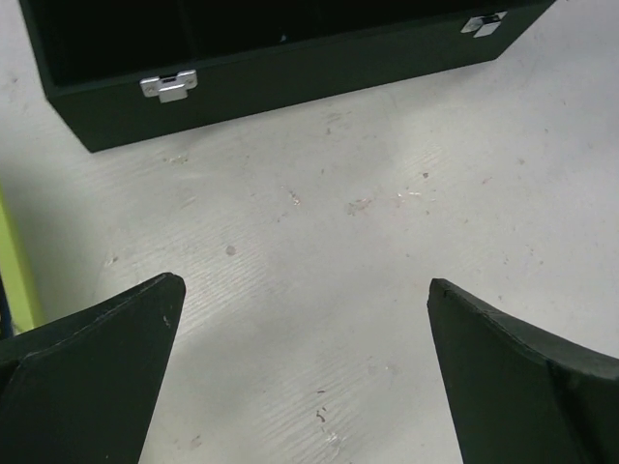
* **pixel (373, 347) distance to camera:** 30.3 cm
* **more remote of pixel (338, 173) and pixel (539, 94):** Pixel (539, 94)
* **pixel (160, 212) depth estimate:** 29.4 cm
